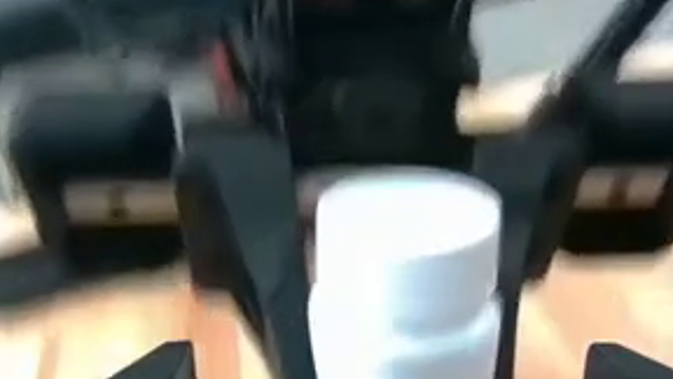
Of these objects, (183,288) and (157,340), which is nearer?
(157,340)

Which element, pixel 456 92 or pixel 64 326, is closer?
pixel 456 92

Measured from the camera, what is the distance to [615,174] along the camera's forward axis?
0.684 ft

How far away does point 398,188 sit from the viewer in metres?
0.160

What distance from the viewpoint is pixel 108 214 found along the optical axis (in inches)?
8.15

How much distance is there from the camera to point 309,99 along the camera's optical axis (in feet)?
0.669

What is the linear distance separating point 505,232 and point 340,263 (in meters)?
0.060

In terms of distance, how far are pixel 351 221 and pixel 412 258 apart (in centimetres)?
1.7

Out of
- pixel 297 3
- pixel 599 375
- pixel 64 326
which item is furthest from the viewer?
pixel 64 326

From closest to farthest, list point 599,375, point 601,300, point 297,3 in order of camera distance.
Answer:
point 599,375, point 297,3, point 601,300

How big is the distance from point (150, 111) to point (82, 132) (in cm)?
1.8

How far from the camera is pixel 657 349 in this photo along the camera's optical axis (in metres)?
0.385

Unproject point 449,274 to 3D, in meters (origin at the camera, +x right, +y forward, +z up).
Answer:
(0.020, 0.132, -0.015)

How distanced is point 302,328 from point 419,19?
8.6 cm

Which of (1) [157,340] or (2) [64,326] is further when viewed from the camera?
(2) [64,326]

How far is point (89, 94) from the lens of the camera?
197 millimetres

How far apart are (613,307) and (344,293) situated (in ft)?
1.073

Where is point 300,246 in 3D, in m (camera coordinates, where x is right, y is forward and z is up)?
(-0.009, 0.179, -0.014)

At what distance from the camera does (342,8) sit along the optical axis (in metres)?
0.191

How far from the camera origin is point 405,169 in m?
0.208

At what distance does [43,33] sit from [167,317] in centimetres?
49.5

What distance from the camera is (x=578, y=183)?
7.73 inches

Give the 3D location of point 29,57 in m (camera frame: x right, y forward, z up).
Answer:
(-0.352, 0.871, 0.150)
